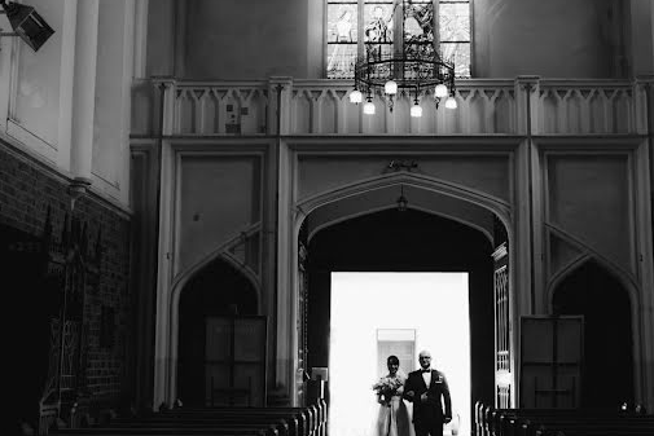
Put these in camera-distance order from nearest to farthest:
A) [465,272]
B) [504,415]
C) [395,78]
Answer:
[504,415] → [395,78] → [465,272]

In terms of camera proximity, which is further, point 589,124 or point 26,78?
point 589,124

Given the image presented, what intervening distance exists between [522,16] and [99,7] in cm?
694

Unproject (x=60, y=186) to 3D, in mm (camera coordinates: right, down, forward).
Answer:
(-2999, -357, 12434)

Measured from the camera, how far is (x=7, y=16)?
33.8ft

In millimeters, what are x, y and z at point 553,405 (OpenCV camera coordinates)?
(3087, 2558, 14692)

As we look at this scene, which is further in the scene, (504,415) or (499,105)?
(499,105)

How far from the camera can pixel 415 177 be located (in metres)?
15.7

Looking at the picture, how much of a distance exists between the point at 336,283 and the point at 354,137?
998 cm

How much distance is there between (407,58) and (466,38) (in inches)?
202

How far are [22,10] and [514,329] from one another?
323 inches

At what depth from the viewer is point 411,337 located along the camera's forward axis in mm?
23571

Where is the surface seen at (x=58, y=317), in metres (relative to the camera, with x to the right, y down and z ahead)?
(-2.62, 0.97, 10.90)

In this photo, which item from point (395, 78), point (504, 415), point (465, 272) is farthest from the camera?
point (465, 272)

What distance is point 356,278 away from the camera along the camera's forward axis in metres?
23.8

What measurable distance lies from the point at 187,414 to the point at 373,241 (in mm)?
8747

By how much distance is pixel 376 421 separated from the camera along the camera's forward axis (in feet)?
45.9

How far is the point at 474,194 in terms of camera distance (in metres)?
15.6

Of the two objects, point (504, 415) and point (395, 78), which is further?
point (395, 78)

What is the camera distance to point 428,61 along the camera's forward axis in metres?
13.0

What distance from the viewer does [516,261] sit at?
15422 millimetres

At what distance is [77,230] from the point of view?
39.9 ft

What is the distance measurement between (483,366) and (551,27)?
20.7 feet
